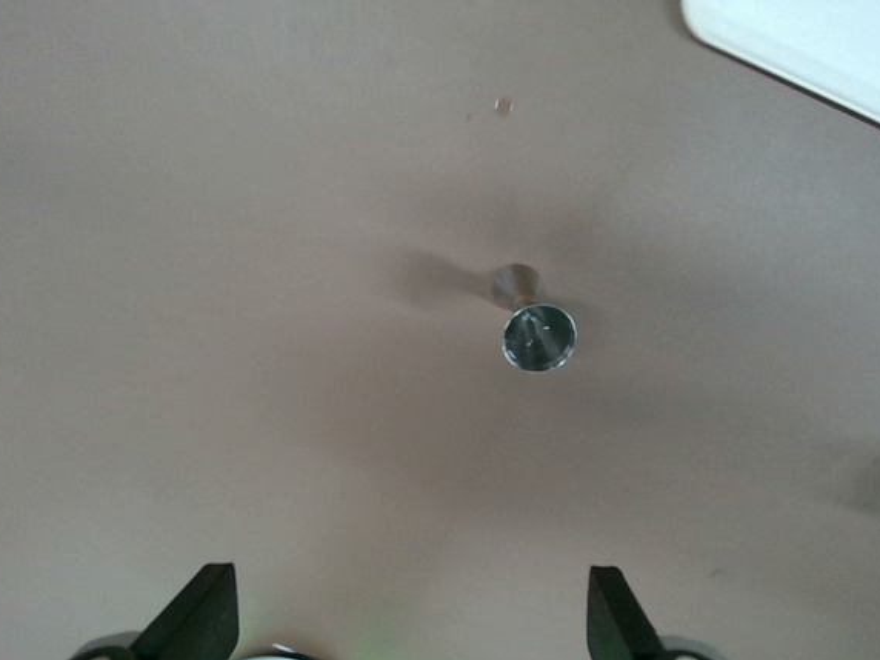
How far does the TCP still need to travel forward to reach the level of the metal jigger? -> 227 millimeters
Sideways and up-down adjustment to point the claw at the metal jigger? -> 70 millimeters to the right / 69 millimeters up
